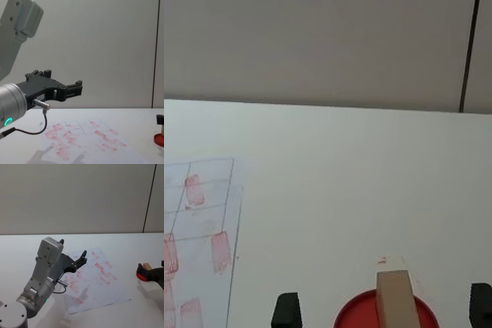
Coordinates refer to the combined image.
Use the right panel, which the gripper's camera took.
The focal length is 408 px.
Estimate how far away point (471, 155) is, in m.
0.376
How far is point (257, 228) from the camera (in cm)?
31.6
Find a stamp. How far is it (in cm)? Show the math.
Location: (399, 321)
Edges: (380, 322), (418, 317)
Span in pixels = √((418 − 380)² + (322 − 317)²) = 38 px
True span ≈ 2.1 cm
Depth = focal length × true span / span in pixels = 408 × 2.1 / 38 = 22.5 cm
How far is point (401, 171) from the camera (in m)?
0.360
